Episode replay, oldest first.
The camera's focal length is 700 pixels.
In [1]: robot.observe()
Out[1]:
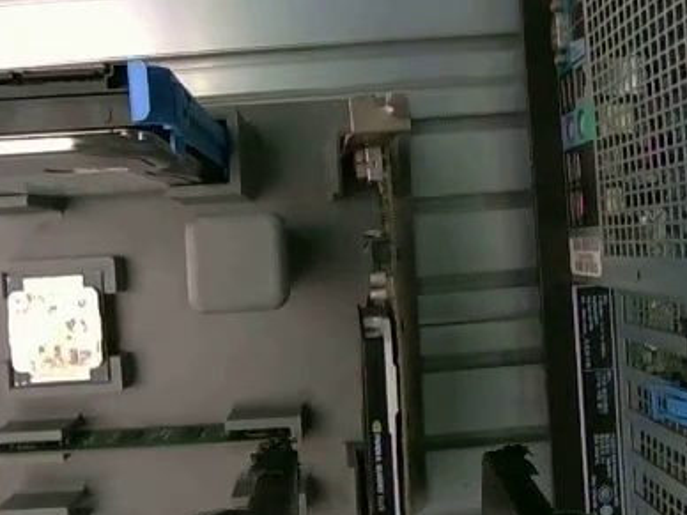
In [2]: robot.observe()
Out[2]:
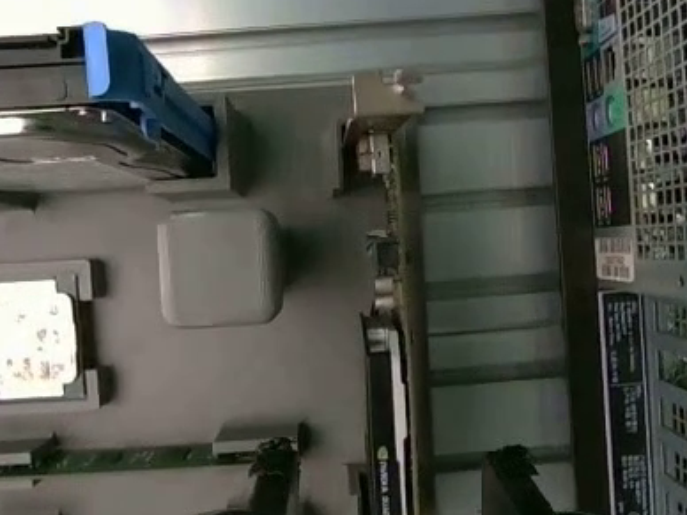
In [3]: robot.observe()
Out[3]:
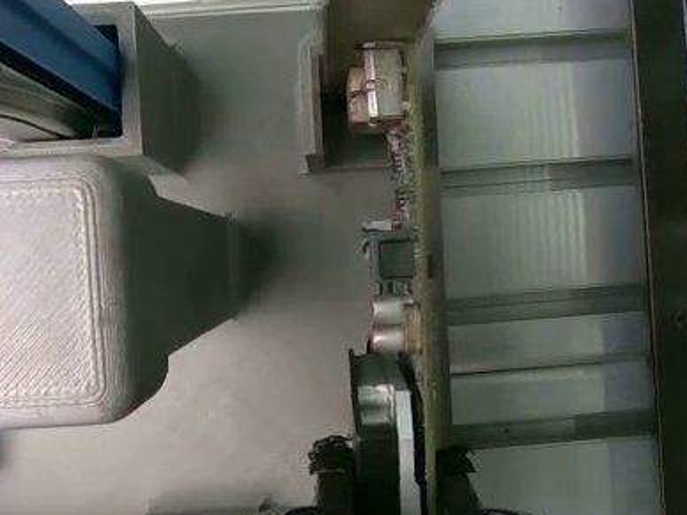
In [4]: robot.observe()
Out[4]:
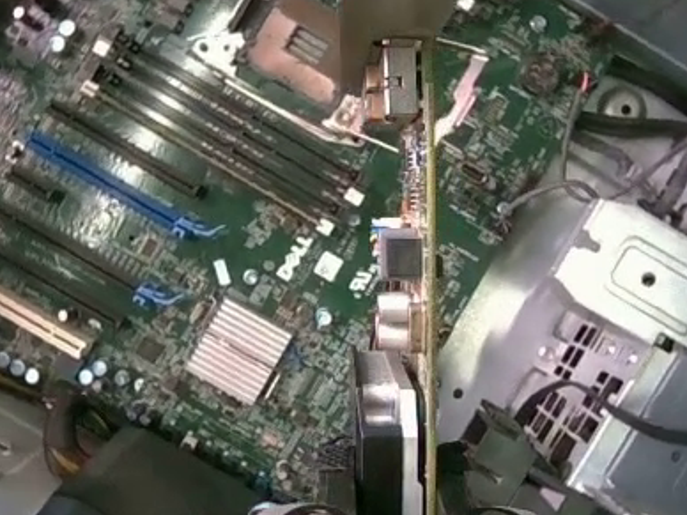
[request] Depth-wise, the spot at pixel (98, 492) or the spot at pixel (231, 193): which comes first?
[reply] Out of the spot at pixel (98, 492) and the spot at pixel (231, 193), closest to the camera is the spot at pixel (98, 492).
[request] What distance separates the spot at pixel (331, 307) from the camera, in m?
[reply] From the lens, the spot at pixel (331, 307) is about 0.376 meters away.
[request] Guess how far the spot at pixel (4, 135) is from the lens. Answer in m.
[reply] The z-distance from the camera to the spot at pixel (4, 135) is 0.371 meters.
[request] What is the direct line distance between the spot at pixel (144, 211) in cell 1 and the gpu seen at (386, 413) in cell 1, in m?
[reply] The distance separating the spot at pixel (144, 211) in cell 1 and the gpu seen at (386, 413) in cell 1 is roughly 0.158 meters.
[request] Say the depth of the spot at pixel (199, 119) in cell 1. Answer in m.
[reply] The spot at pixel (199, 119) in cell 1 has a depth from the camera of 0.245 meters.
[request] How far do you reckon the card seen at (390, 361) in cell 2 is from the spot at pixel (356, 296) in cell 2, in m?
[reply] The segment joining the card seen at (390, 361) in cell 2 and the spot at pixel (356, 296) in cell 2 has a length of 0.079 meters.
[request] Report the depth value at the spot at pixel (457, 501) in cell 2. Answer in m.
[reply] The distance from the camera to the spot at pixel (457, 501) in cell 2 is 0.318 meters.
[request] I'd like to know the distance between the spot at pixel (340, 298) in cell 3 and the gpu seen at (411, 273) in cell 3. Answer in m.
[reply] distance from the spot at pixel (340, 298) in cell 3 to the gpu seen at (411, 273) in cell 3 is roughly 0.074 meters
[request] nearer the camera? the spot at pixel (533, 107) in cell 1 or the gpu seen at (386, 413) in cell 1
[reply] Depth-wise, of the spot at pixel (533, 107) in cell 1 and the gpu seen at (386, 413) in cell 1, the nearer is the gpu seen at (386, 413) in cell 1.
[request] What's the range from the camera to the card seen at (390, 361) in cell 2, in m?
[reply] From where the picture was taken, the card seen at (390, 361) in cell 2 is about 0.235 meters away.
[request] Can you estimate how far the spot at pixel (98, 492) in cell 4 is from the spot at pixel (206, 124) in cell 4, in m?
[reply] The spot at pixel (206, 124) in cell 4 and the spot at pixel (98, 492) in cell 4 sit about 0.191 meters from each other.
